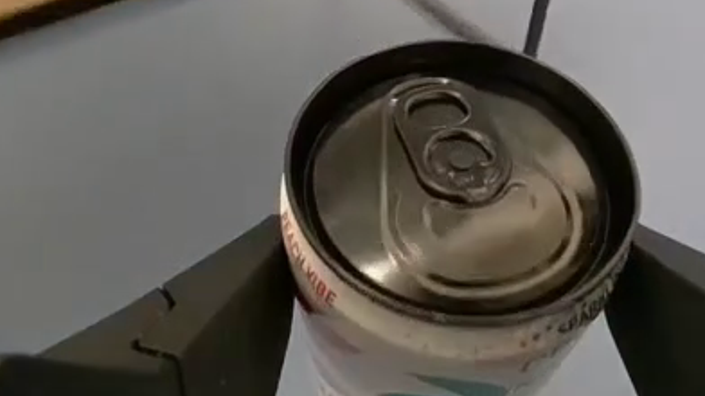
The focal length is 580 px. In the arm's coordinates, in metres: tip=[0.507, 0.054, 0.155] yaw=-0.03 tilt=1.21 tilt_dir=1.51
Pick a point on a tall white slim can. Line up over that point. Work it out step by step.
Tall white slim can: pixel (455, 243)
Where the gripper would land: (448, 240)
Gap right in the image ~ -0.002 m
Gap up in the image ~ -0.019 m
Image right, in the arm's axes = (cos(yaw), sin(yaw)) = (cos(-0.03), sin(-0.03)) = (1.000, -0.030)
Image up, in the arm's axes = (-sin(yaw), cos(yaw)) = (0.030, 1.000)
Move = gap right * image right + gap up * image up = -0.002 * (1.000, -0.030) + (-0.019) * (0.030, 1.000) = (-0.003, -0.019) m
New position = tip + move = (0.507, 0.054) + (-0.003, -0.019) = (0.504, 0.035) m
Length of the move = sqrt((-0.003)**2 + (-0.019)**2) = 0.019 m
Lined up before the move (within 0.02 m)? 0.019 < 0.02, so yes
